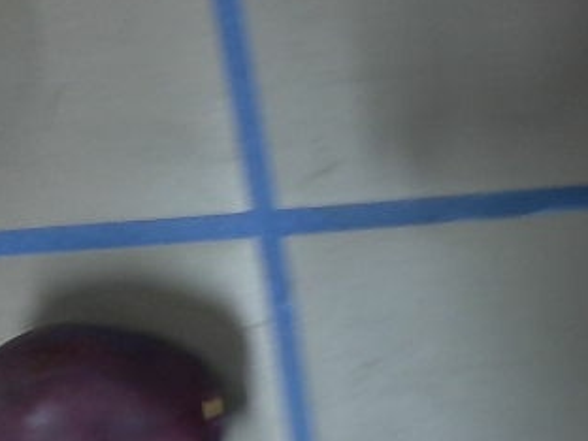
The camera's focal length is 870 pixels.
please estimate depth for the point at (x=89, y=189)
13.0 inches
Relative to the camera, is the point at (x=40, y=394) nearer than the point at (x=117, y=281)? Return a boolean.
true
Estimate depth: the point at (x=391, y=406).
13.1 inches
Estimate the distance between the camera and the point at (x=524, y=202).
12.1 inches
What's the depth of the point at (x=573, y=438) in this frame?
12.8 inches
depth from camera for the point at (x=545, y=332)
12.5 inches
